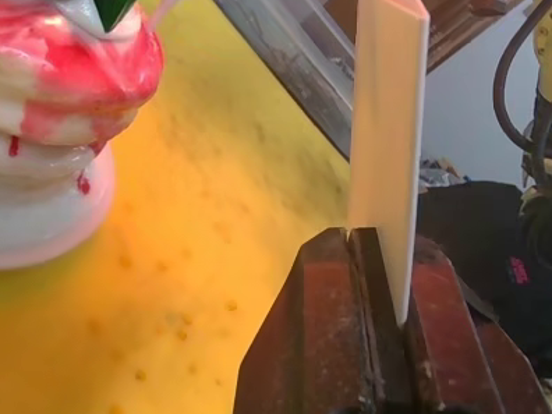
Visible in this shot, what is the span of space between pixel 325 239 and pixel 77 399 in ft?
0.383

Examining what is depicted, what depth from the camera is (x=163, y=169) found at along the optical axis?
0.858 ft

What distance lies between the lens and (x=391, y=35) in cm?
6.8

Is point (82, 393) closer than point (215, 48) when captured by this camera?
Yes

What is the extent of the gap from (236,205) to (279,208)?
4.2 centimetres

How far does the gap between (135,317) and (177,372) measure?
0.97 inches

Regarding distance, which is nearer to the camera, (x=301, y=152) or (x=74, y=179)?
(x=74, y=179)

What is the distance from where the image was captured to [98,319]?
0.606 ft

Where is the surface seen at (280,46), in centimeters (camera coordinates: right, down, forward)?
(0.5, -13.9, 47.4)

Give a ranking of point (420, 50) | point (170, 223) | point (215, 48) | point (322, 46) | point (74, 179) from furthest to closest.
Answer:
point (322, 46), point (215, 48), point (170, 223), point (74, 179), point (420, 50)

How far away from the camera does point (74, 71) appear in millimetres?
144

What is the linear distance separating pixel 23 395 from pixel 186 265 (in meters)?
0.092

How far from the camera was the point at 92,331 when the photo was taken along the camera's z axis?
0.181 m

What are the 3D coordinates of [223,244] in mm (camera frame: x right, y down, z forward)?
(-24, 18, 264)

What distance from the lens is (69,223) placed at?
18.3 cm

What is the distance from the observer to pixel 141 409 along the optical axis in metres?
0.177

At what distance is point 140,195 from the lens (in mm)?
237

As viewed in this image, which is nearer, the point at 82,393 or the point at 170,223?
the point at 82,393

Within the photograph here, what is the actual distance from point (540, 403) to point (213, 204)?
22.7 centimetres

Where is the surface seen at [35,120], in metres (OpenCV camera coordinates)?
(-0.062, -0.022, 0.146)

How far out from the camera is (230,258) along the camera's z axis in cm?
26.1

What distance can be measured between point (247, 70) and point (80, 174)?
245 mm

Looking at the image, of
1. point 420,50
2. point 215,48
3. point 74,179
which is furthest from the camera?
point 215,48
